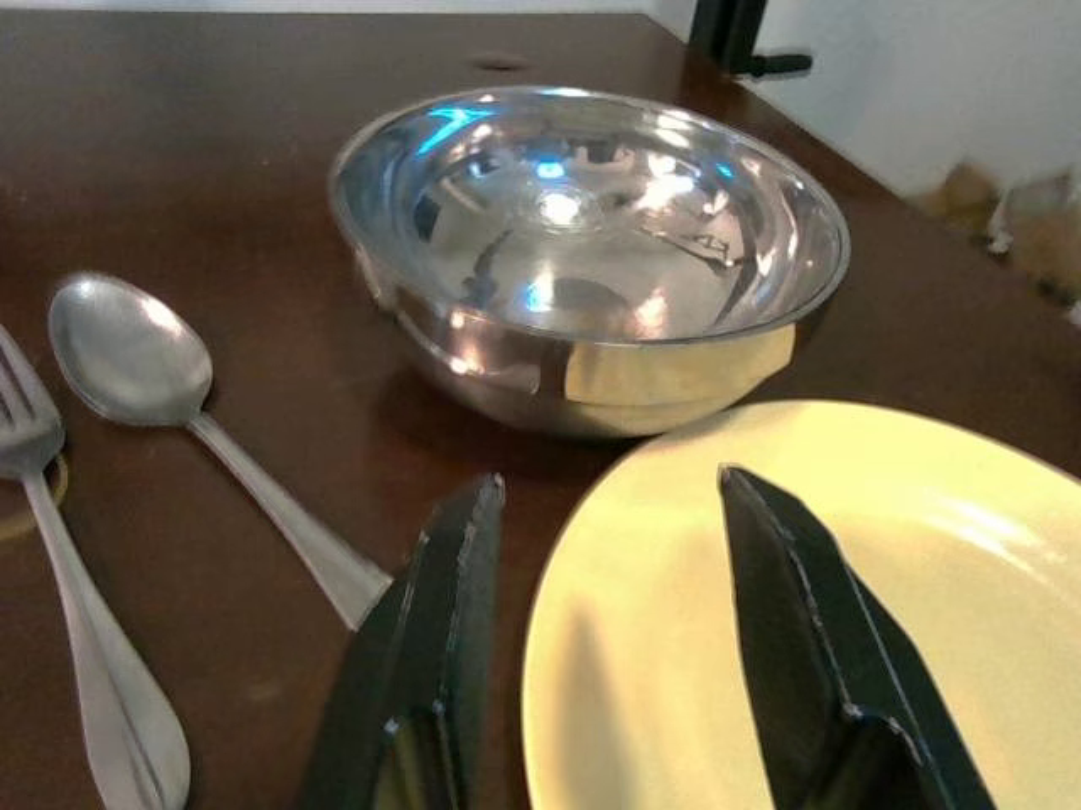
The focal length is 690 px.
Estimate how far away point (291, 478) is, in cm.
20.8
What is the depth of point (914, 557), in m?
0.213
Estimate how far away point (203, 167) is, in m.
0.345
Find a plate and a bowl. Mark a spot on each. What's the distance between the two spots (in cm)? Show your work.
Plate: pixel (958, 527), depth ≈ 21.9 cm
Bowl: pixel (595, 262), depth ≈ 26.6 cm
Offset in the image plane ≈ 14.8 cm
Depth offset = 26.6 - 21.9 = 4.7 cm
Total distance = √(offset in the image plane² + depth offset²) = √(14.8² + 4.7²) = 15.5 cm
